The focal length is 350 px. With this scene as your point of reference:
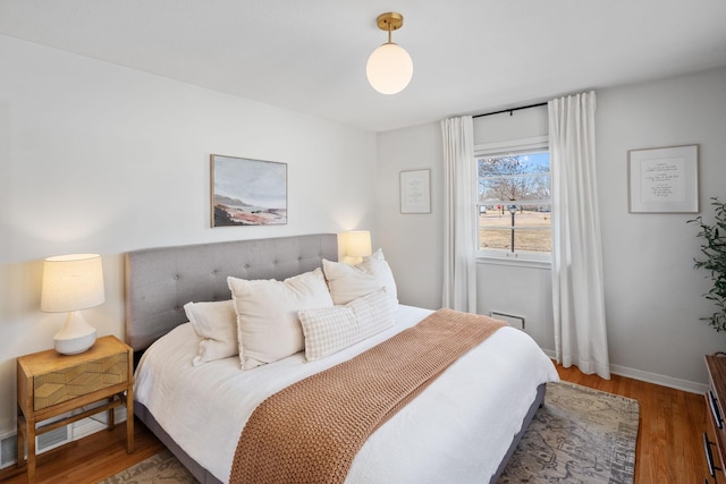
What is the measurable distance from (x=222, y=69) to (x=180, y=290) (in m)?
1.56

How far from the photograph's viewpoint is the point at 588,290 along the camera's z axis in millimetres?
2965

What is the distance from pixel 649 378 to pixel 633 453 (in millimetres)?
1155

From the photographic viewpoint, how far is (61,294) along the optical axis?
186 centimetres

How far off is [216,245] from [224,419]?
1.45m

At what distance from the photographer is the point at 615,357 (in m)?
2.97

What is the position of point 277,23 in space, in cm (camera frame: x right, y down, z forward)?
(-45, -115, 182)

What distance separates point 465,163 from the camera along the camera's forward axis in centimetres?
359

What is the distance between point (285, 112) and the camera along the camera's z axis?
327 cm

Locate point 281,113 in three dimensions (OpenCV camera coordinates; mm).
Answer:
(-758, -1198, 3238)

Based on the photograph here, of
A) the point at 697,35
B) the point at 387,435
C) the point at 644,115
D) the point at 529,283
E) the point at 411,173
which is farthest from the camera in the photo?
the point at 411,173

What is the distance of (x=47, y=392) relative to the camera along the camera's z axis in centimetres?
175

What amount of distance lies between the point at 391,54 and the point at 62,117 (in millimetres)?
1978

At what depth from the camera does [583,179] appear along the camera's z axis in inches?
116

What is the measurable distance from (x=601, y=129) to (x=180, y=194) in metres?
3.42

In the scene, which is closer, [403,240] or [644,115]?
[644,115]

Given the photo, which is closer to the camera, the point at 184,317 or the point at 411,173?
the point at 184,317

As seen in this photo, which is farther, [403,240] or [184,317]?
[403,240]

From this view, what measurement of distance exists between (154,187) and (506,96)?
9.56 ft

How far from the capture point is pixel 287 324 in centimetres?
205

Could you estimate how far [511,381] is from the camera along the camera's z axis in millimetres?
1842

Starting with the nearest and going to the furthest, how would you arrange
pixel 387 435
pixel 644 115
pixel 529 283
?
pixel 387 435 → pixel 644 115 → pixel 529 283

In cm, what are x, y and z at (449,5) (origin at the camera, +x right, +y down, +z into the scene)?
(42, -115, 168)
